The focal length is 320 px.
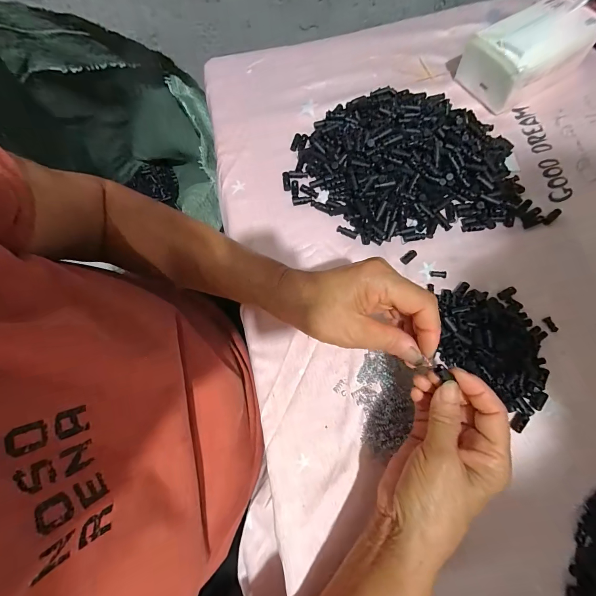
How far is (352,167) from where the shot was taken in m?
0.39

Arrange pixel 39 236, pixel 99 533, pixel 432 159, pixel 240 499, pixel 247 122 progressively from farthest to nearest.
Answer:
pixel 247 122, pixel 432 159, pixel 240 499, pixel 39 236, pixel 99 533

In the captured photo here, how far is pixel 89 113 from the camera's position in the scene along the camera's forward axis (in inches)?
23.11

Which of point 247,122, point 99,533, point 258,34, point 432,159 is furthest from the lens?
point 258,34

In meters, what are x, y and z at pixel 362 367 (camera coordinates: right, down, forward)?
(0.068, 0.072, 0.329)

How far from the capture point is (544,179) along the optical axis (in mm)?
391

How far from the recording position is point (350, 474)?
0.30 meters

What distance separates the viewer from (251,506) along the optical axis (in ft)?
1.15

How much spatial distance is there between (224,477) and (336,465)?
103mm

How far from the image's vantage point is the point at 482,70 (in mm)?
411

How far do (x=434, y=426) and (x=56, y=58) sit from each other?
638 mm

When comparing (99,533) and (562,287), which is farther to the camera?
(562,287)

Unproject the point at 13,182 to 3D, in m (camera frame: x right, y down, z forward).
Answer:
(-0.184, -0.075, 0.215)

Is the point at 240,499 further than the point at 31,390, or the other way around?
the point at 240,499

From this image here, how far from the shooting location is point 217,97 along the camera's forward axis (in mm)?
466

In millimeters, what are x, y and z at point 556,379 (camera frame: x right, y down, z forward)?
(264, 83, 312)

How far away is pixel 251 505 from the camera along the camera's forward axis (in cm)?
35.2

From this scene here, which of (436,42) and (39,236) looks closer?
(39,236)

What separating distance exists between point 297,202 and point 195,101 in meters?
0.28

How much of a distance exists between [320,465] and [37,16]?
1.959ft

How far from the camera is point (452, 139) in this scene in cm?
38.5

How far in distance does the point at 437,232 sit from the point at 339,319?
218 mm

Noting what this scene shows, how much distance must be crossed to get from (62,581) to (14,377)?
0.335 ft
